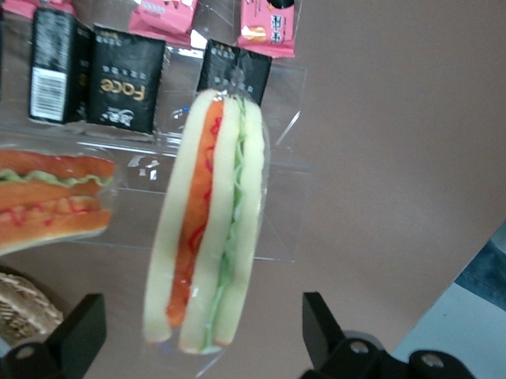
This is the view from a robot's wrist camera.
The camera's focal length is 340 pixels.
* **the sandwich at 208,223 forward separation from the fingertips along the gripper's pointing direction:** 0.027 metres.
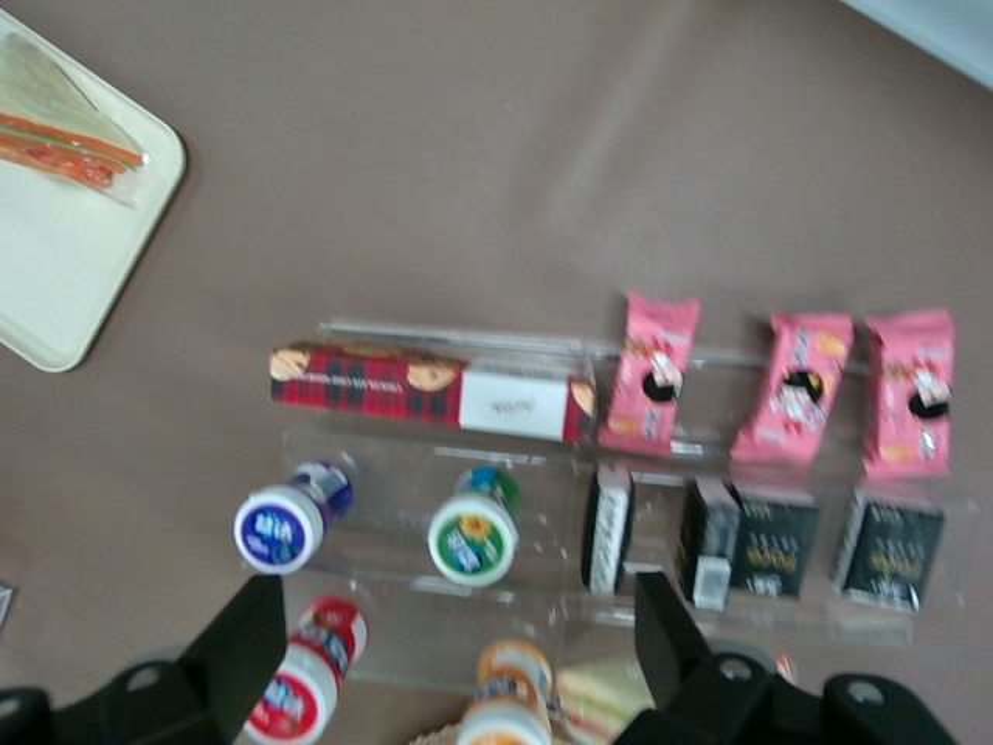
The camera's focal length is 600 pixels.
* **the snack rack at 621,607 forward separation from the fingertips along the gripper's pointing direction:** 0.269 metres.
